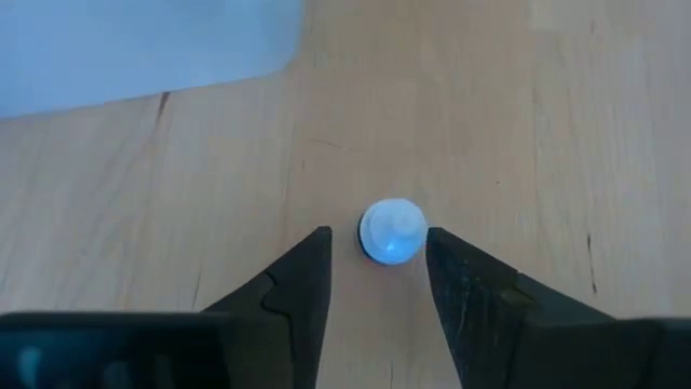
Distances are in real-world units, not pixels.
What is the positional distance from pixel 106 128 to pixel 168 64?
4.0cm

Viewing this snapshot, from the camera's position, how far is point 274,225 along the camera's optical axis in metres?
0.127

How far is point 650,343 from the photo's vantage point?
36 mm

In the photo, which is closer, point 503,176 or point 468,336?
point 468,336

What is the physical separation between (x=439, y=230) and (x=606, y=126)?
9.1cm

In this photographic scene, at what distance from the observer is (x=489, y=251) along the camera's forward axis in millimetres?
127

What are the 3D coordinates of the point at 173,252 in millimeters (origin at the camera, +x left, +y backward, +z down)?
(61, -124, 21)

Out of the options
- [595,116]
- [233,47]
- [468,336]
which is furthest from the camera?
[595,116]

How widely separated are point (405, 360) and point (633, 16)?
0.562ft

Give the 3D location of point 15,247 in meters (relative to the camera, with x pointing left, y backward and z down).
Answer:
(0.116, -0.122, 0.020)

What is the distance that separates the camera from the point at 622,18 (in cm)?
14.9

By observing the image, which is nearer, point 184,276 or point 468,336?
point 468,336

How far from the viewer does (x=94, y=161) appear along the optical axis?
13.0cm

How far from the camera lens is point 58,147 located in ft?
0.428

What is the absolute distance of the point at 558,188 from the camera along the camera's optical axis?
0.434 feet

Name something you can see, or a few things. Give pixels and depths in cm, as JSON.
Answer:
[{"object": "tiny food coloring bottle", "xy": [393, 229], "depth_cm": 11.5}]

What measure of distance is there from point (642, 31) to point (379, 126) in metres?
0.122

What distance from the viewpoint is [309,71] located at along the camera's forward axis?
14.0 cm
